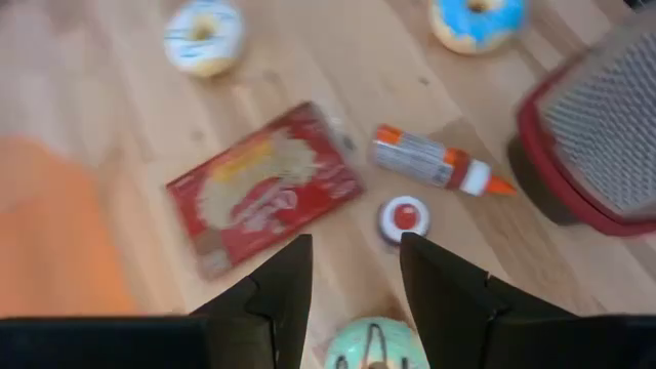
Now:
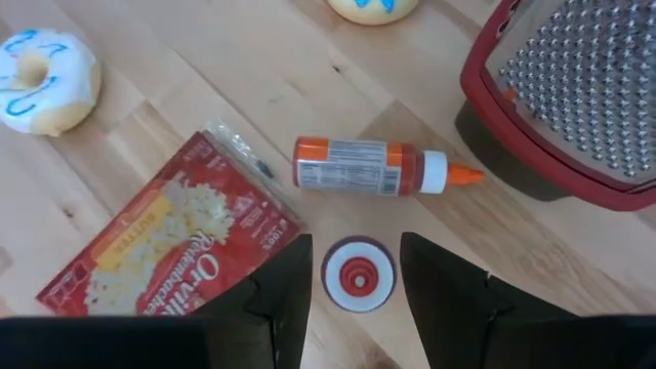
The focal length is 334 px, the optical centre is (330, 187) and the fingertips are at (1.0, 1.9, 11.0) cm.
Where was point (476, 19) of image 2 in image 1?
[546, 68]
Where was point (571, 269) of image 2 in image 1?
[567, 285]
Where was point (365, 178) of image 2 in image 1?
[423, 167]
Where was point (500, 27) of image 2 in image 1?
[557, 79]
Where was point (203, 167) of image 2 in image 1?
[303, 128]
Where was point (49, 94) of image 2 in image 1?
[211, 48]
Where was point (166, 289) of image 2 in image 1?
[255, 206]
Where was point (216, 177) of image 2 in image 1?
[310, 138]
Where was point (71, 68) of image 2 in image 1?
[230, 33]
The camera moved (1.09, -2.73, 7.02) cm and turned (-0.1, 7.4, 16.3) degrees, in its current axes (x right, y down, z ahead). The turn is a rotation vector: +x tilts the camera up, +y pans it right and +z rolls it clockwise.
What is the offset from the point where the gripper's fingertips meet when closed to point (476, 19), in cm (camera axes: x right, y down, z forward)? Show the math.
Match in image 1: (546, 68)
Lens distortion: small, but the parallax is too slight for a reliable depth
Estimated depth ≈ 25.5 cm
Right of the camera ≈ 11.3 cm
Down from the camera ≈ -13.0 cm
Offset = (right, down, depth) − fingertips = (11.3, -13.0, 25.5) − (1.0, 1.9, 11.0) = (10.3, -14.9, 14.5) cm
Between the fingers? no
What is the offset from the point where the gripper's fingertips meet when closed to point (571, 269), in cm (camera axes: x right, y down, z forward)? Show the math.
Match in image 1: (567, 285)
Lens distortion: small
With the camera's turn undone = (567, 285) rotated by (0.1, -7.4, -16.3) degrees = (523, 218)
Disparity in y = 218 − 269 = -51 px
Pixels from centre = 218 − 187 = 31 px
Depth = (focal length × move down − pixels from centre × move ahead) / disparity = (334 × (-2.73) − 31 × 7.02) / (-51) = (-911.82 − 217.62) / (-51) = -1129.44 / (-51) = 22.1 cm
Right of the camera ≈ 16.2 cm
Down from the camera ≈ 5.5 cm
Offset = (right, down, depth) − fingertips = (16.2, 5.5, 22.1) − (1.0, 1.9, 11.0) = (15.2, 3.6, 11.1) cm
Between the fingers? no
